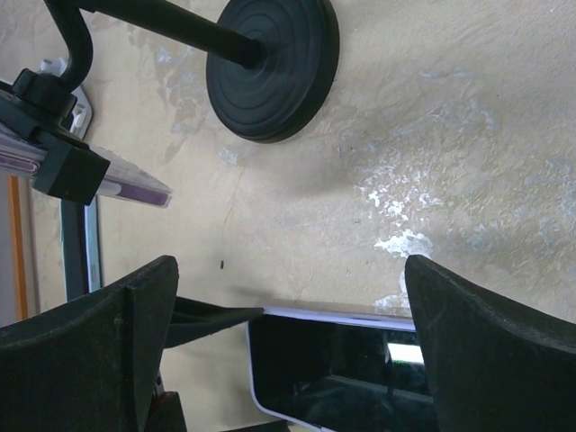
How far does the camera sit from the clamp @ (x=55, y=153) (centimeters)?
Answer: About 16.5 cm
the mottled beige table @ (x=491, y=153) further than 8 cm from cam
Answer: Yes
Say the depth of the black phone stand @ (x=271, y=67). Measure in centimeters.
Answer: About 25.6 cm
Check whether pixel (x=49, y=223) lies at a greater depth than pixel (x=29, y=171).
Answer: Yes
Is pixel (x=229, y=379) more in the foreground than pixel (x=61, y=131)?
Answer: No
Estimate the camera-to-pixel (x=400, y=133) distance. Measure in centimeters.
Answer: About 22.0 cm
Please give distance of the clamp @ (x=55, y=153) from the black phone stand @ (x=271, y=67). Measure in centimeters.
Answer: About 14.4 cm
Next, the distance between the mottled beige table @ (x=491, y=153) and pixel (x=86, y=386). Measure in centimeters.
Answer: About 19.2 cm
